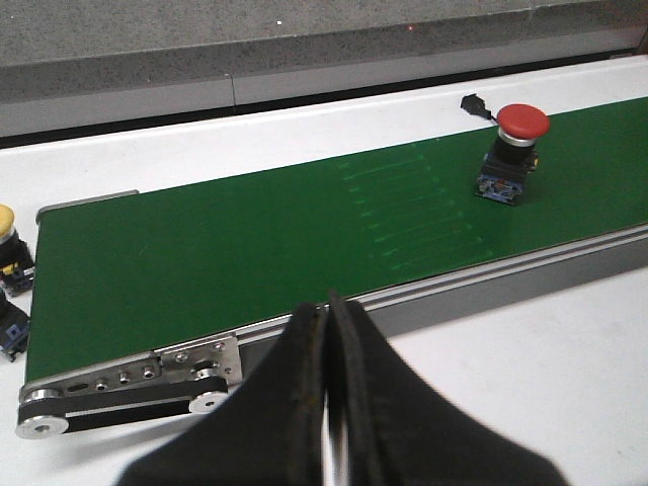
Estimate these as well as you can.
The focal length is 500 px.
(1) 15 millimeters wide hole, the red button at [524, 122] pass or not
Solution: nope
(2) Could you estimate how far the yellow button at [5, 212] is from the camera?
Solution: 391 millimeters
